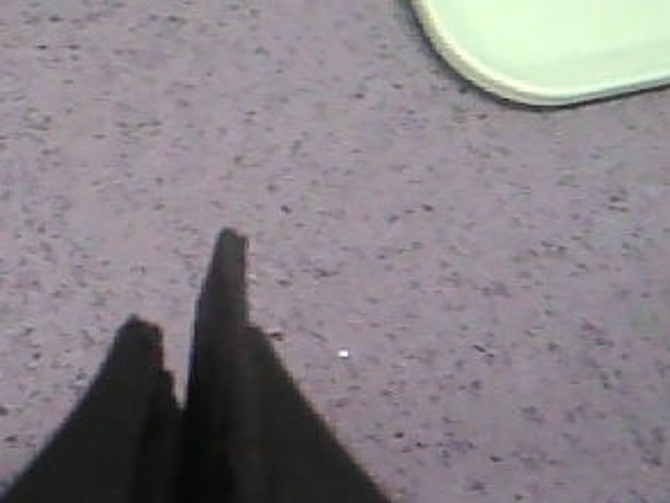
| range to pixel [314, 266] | 0.307 m |
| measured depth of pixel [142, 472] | 0.093 m |
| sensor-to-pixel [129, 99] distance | 0.314 m |
